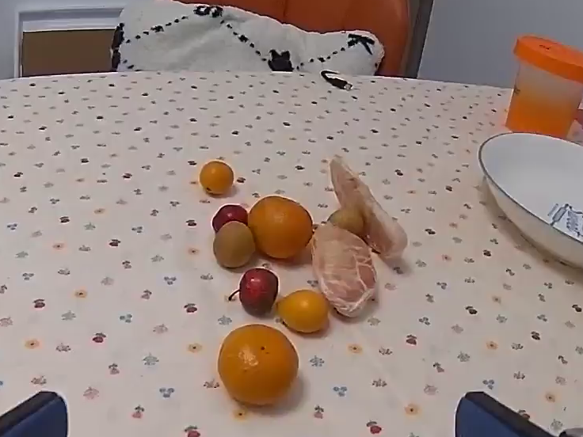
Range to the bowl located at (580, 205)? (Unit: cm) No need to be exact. About 50 cm
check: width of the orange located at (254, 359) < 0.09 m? Yes
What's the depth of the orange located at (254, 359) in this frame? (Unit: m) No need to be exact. About 0.28 m
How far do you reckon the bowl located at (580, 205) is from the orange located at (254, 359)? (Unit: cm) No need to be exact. About 38 cm
